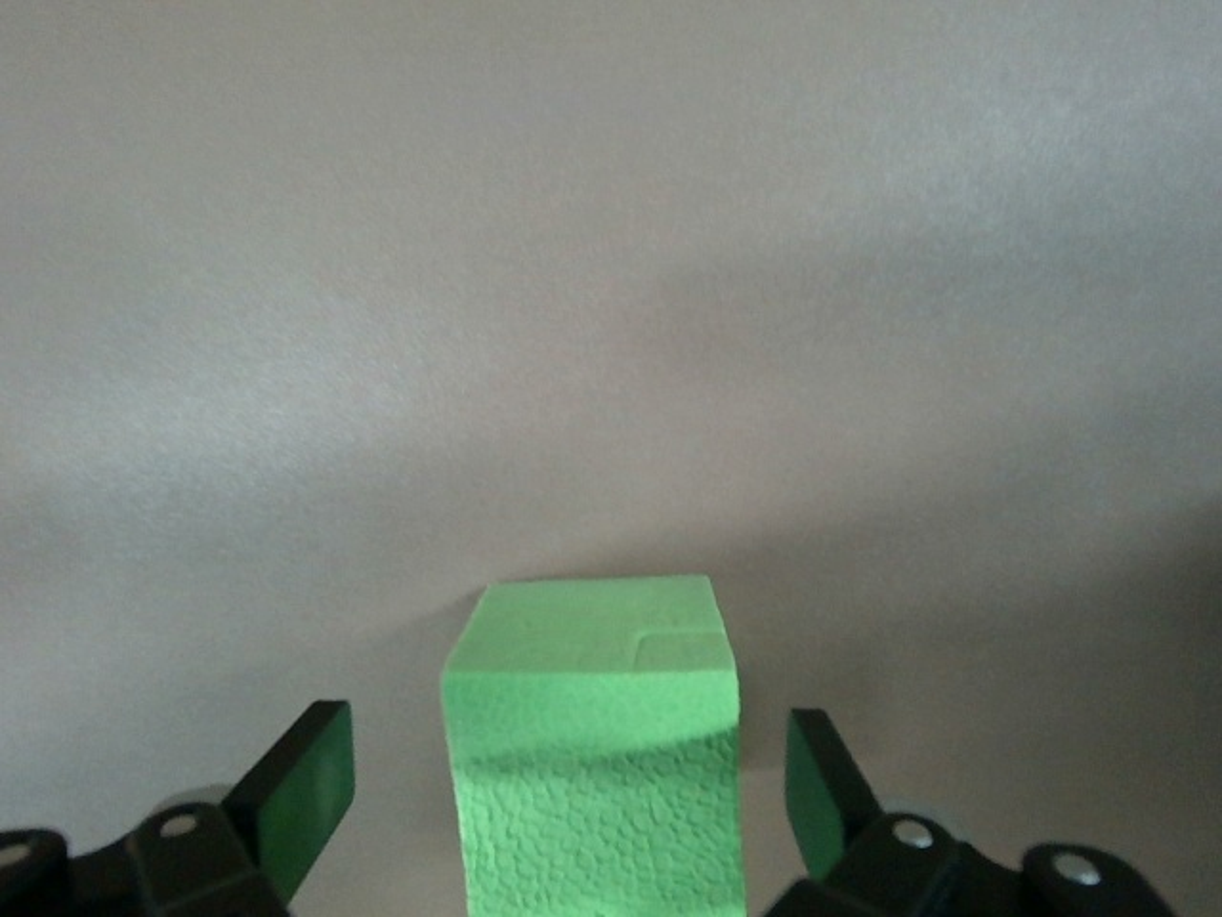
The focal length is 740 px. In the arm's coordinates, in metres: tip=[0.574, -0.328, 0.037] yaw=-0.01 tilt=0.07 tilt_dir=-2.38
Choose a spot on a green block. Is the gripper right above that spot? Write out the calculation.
Green block: pixel (594, 734)
Spot straight below the gripper: (570, 746)
Gap right in the image ≈ 0.007 m
Gap up in the image ≈ 0.012 m
Image right, in the arm's axes = (cos(yaw), sin(yaw)) = (cos(-0.01), sin(-0.01)) = (1.000, -0.010)
Image up, in the arm's axes = (-sin(yaw), cos(yaw)) = (0.010, 1.000)
Move = gap right × image right + gap up × image up = 0.007 × (1.000, -0.010) + 0.012 × (0.010, 1.000) = (0.007, 0.012) m
New position = tip + move = (0.574, -0.328) + (0.007, 0.012) = (0.581, -0.316) m
Distance to move = √(0.007² + 0.012²) = 0.014 m
Lined up (within 0.02 m)? 0.014 < 0.02, so yes
